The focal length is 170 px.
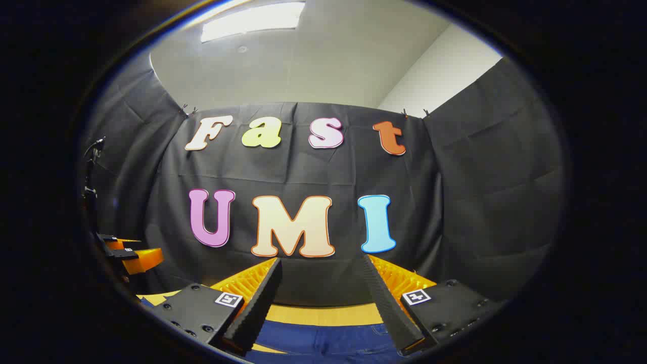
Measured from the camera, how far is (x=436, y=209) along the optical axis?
63.9cm

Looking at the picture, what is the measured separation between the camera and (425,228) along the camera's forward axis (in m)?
0.617

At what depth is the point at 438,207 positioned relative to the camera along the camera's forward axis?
643 mm
